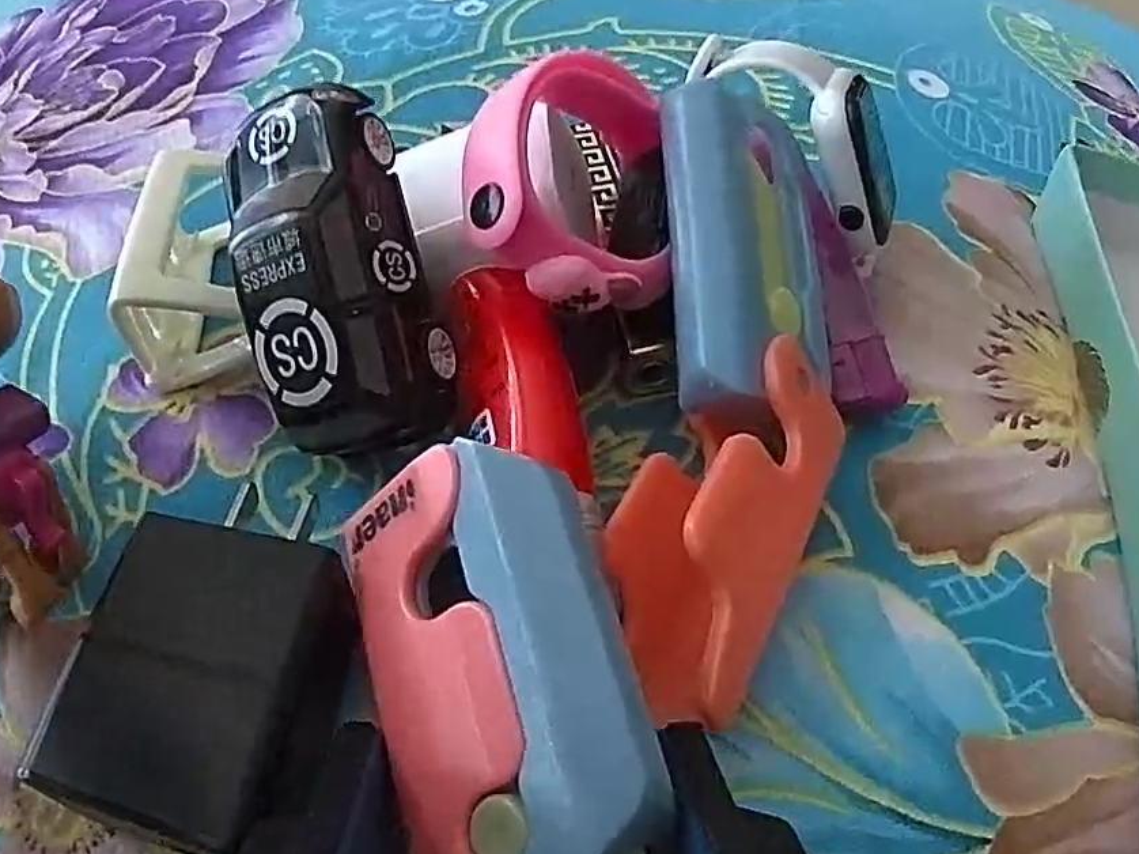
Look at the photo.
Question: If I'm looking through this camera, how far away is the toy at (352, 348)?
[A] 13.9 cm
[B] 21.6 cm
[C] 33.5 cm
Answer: A

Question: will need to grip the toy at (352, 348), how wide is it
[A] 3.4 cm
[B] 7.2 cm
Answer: A

